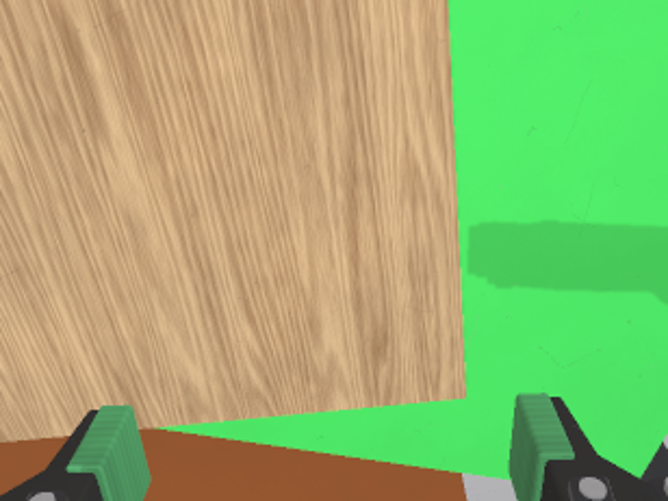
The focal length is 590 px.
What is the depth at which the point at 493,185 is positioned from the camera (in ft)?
0.74

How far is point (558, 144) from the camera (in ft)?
0.71

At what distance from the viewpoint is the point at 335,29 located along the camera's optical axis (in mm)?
200

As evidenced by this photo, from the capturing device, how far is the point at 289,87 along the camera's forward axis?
21.0 centimetres

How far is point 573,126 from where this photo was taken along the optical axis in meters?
0.21

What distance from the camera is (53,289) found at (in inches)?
9.98

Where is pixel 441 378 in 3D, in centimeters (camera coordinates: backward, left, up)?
(-27.1, -4.9, -5.8)

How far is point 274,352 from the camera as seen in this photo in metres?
0.27

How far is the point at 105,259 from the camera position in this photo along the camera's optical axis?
0.25 meters

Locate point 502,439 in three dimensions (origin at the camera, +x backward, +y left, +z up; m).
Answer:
(-0.288, -0.082, -0.092)

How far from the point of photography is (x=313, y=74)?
0.21 m
